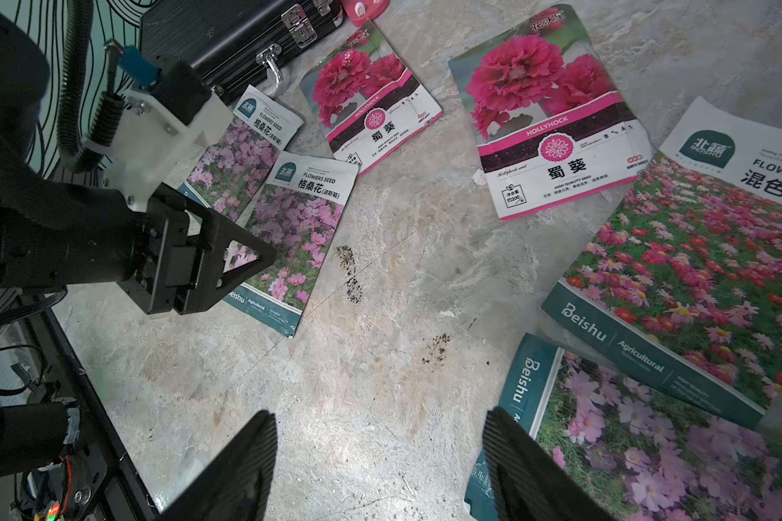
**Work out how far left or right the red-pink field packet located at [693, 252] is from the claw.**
About 20.2 centimetres right, I think.

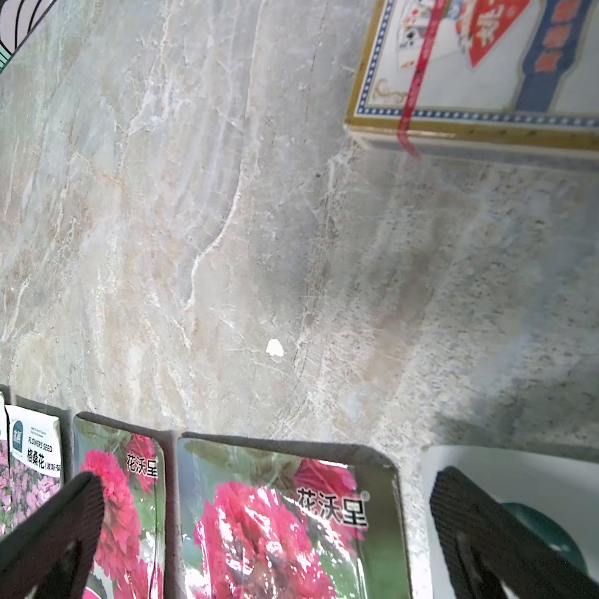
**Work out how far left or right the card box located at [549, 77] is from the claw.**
About 7.0 centimetres right, I think.

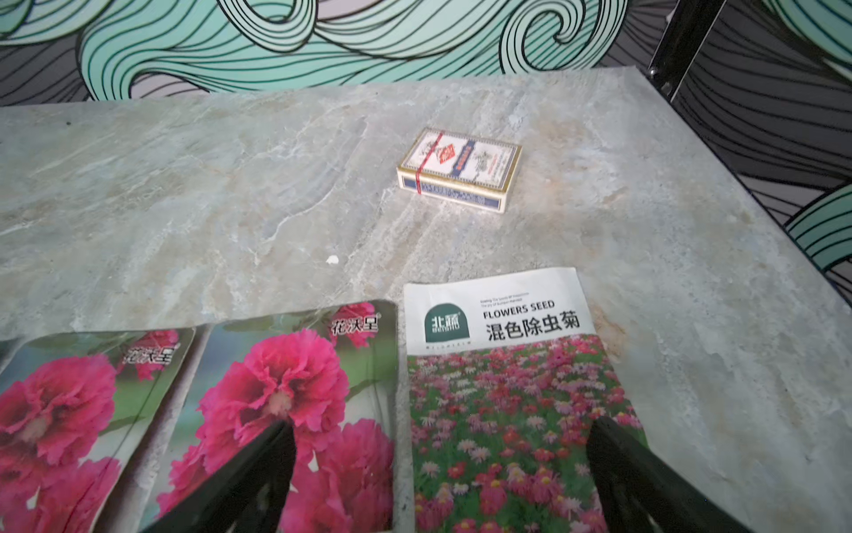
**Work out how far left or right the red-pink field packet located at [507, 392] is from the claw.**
About 3.9 centimetres right, I think.

